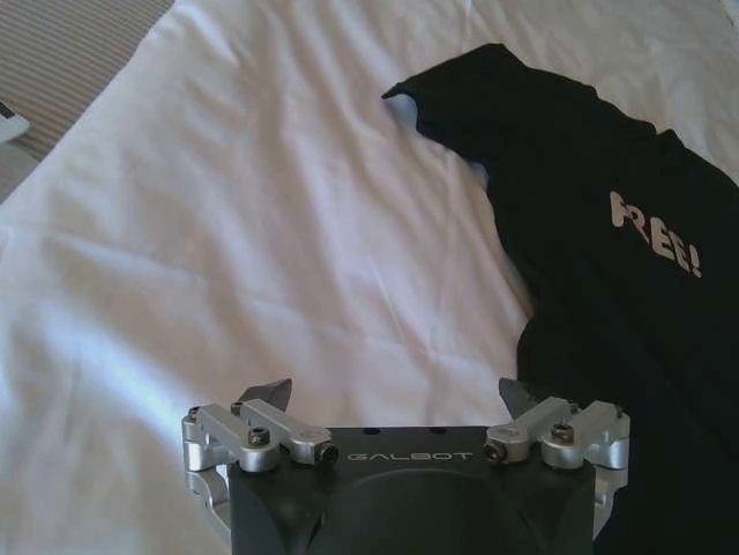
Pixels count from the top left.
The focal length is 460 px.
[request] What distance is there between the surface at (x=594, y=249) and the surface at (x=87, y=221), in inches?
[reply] around 18.0 in
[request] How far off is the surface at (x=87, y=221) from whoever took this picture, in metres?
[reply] around 0.292 m
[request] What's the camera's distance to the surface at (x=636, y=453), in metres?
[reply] around 0.372 m
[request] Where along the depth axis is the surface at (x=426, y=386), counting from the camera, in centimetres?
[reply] around 32.8 cm
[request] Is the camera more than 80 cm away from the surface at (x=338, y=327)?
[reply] no
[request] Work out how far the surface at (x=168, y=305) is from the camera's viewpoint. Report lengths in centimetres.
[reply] around 28.6 cm
